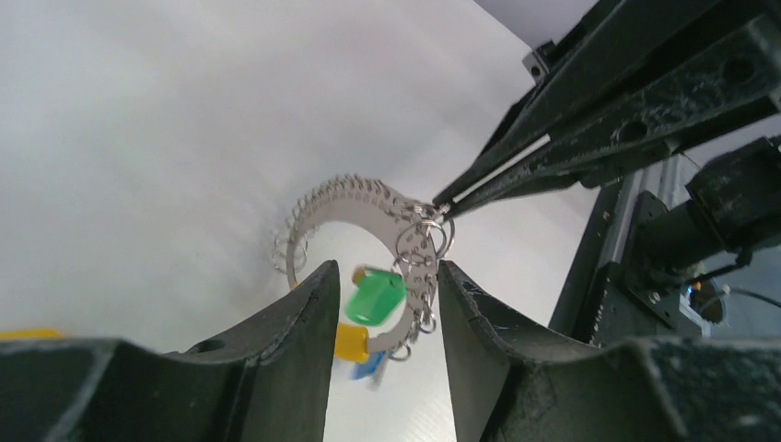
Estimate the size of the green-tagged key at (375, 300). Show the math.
True size ≈ 2.7 cm
Endpoints: (370, 325), (383, 271)
Size in the image = sqrt((383 - 370)^2 + (325 - 271)^2) = 56 px
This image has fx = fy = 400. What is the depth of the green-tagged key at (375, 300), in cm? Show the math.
Distance = focal length * true size / size in the image = 400 * 2.7 / 56 = 19.3 cm
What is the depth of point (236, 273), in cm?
25.1
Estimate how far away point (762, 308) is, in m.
0.49
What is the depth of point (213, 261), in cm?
25.0
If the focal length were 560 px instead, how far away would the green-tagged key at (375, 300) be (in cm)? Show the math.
Distance = focal length * true size / size in the image = 560 * 2.7 / 56 = 27.0 cm
